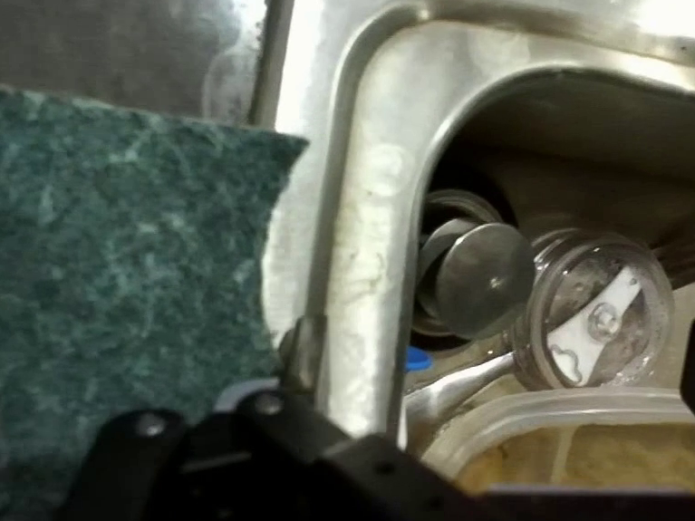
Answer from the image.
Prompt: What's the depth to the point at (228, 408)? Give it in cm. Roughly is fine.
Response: Approximately 14 centimetres.

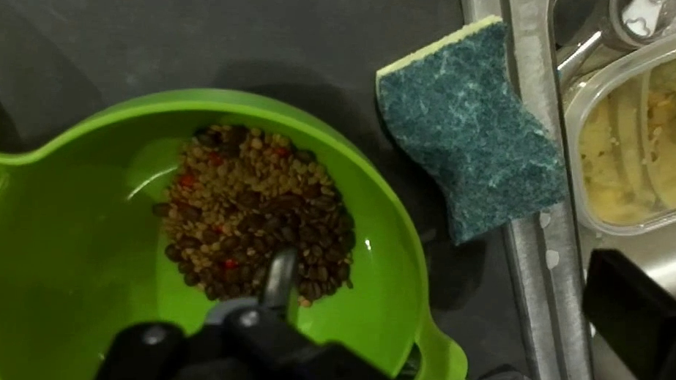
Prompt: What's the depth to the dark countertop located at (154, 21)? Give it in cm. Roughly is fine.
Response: Approximately 26 centimetres.

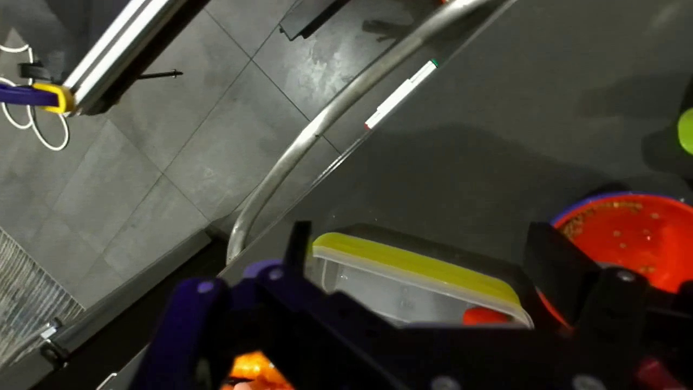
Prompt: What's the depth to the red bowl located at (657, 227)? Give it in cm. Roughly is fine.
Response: Approximately 34 centimetres.

